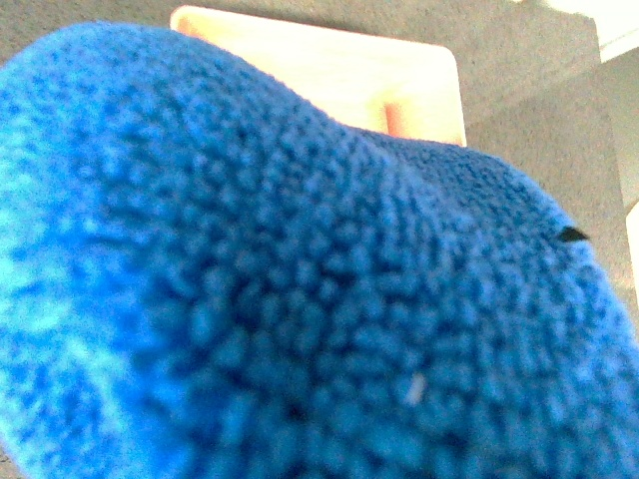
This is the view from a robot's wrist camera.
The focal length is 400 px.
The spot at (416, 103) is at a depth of 42 cm.
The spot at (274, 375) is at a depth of 5 cm.
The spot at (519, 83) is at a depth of 62 cm.
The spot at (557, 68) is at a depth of 62 cm.
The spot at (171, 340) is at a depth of 5 cm.
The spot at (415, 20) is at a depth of 50 cm.
